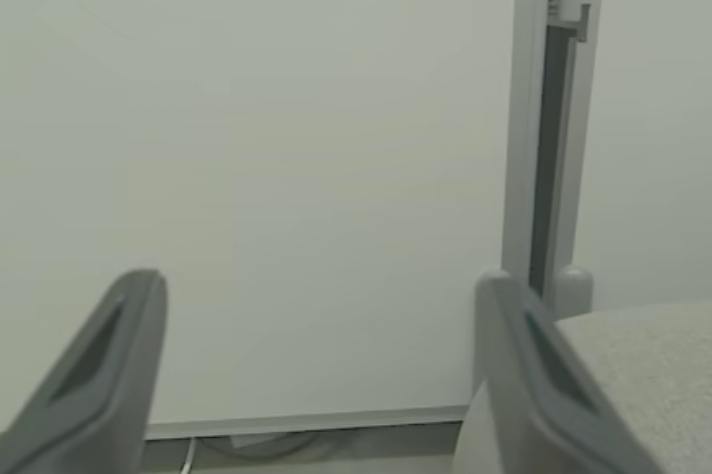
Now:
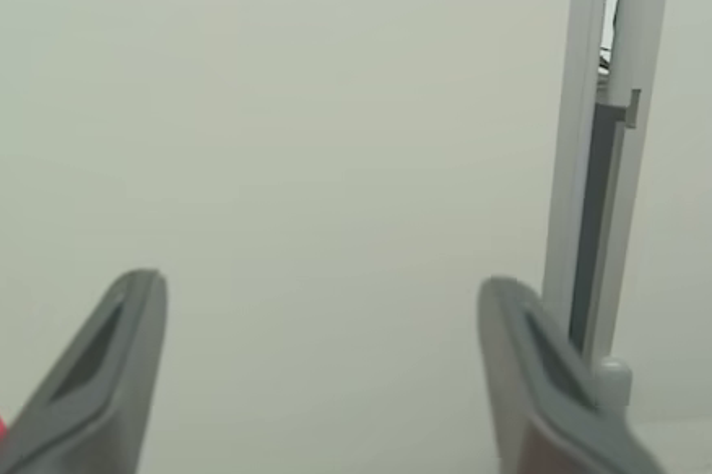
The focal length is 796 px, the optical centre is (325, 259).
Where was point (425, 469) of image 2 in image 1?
[402, 384]
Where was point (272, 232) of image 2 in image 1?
[242, 161]
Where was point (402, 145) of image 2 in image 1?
[363, 68]
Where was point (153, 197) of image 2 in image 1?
[125, 131]
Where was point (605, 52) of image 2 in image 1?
out of view
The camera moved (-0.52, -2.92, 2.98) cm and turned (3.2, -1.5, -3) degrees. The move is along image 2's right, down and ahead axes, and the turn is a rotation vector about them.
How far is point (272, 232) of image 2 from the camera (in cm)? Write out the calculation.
In image 1: (242, 161)
Lens distortion: small
Without the rotation = (242, 161) rotated by (-3.2, 1.5, 3) degrees = (267, 202)
Shift in y = 202 - 232 = -30 px
Pixels from centre = 202 - 259 = -57 px
Depth = (focal length * move down - pixels from centre * move ahead) / shift = (796 * (-2.92) - (-57) * 2.98) / (-30) = (-2324.32 - (-169.86)) / (-30) = -2154.46 / (-30) = 71.8 cm
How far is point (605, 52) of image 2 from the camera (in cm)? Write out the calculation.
In image 1: out of view, so can't triangulate
Depth: about 67.3 cm
